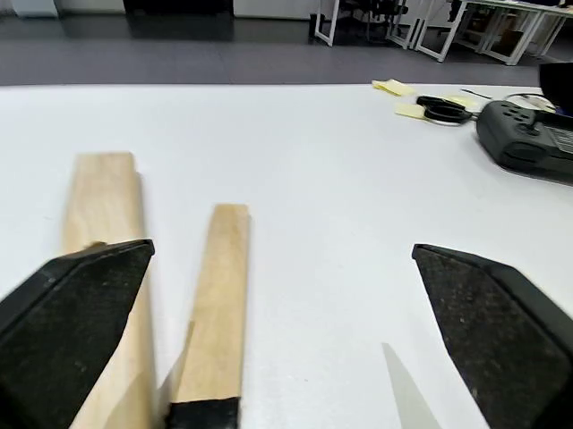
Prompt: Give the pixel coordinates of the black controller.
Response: x=528, y=133

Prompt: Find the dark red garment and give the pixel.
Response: I can't spot any dark red garment.

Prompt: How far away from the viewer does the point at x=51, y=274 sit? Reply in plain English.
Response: About 6.1 centimetres.

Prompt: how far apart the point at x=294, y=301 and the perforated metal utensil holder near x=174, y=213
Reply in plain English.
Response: This photo doesn't show any perforated metal utensil holder.

